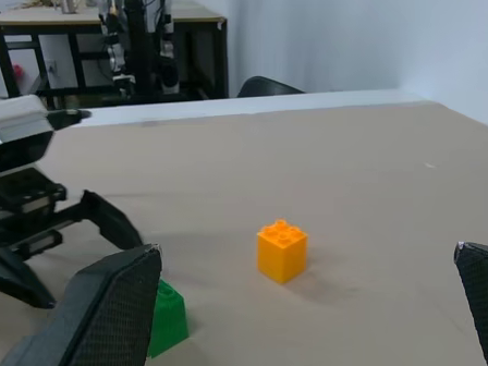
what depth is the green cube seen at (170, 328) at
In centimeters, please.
27.4 cm
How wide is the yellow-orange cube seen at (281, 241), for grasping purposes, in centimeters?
3.9 cm
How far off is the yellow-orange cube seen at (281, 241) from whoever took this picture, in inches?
13.0 in
